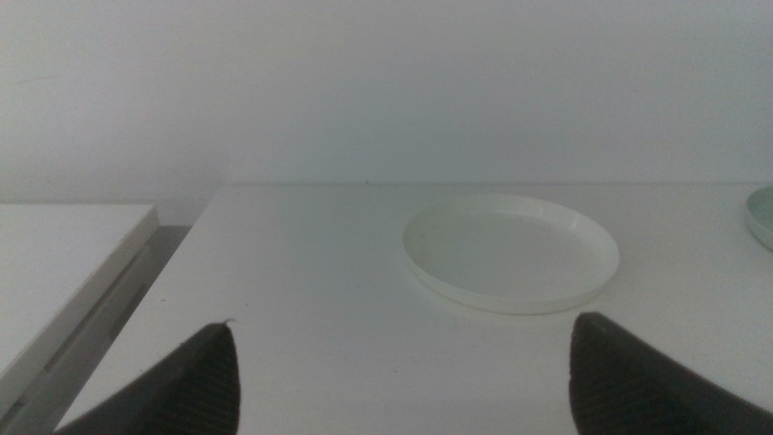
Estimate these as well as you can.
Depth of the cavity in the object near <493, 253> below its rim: 17 mm
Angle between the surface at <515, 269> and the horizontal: 0 deg
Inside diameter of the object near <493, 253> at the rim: 176 mm
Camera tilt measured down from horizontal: 27 deg
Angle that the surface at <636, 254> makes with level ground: 0 deg
